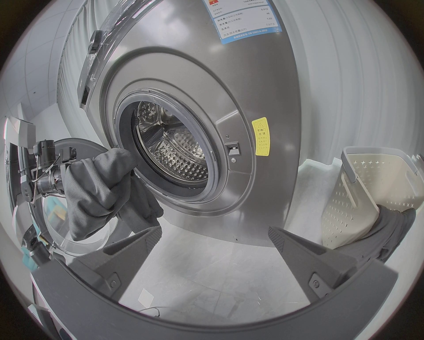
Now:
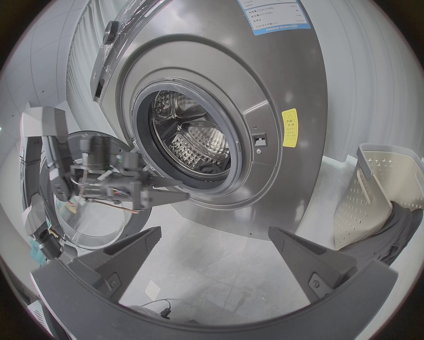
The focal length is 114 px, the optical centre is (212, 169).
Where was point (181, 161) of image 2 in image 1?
[166, 168]
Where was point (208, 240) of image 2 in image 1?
[196, 247]
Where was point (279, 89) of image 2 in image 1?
[248, 98]
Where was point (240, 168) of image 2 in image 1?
[217, 177]
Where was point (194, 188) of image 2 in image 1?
[177, 195]
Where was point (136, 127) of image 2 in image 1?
[119, 136]
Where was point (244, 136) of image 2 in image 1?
[218, 145]
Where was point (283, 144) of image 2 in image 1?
[256, 153]
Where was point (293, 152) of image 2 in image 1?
[268, 159]
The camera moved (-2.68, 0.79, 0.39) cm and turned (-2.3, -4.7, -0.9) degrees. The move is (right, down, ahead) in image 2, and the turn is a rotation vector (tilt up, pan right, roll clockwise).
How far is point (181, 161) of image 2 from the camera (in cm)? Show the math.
Same point in image 1: (166, 168)
Lens distortion: small
Corrected for the turn = (166, 168) rotated by (2.3, 4.7, 0.9) degrees = (177, 163)
Disparity in x = 177 - 181 = -4 px, too small to triangulate
Estimated depth ≈ 44.9 cm
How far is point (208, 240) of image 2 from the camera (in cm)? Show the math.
Same point in image 1: (196, 247)
Lens distortion: too large to triangulate
Estimated depth ≈ 52.7 cm
